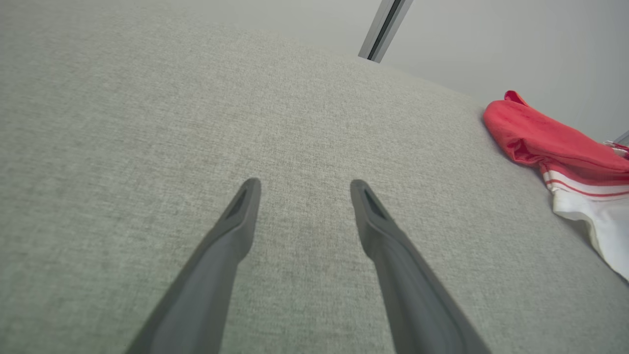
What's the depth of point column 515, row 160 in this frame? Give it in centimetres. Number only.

24.3

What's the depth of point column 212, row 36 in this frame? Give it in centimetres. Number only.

24.5

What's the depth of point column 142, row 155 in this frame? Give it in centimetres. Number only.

12.7

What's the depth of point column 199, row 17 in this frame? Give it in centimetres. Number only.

27.4

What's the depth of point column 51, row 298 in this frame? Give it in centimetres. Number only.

8.3

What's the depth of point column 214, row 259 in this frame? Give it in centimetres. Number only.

6.8

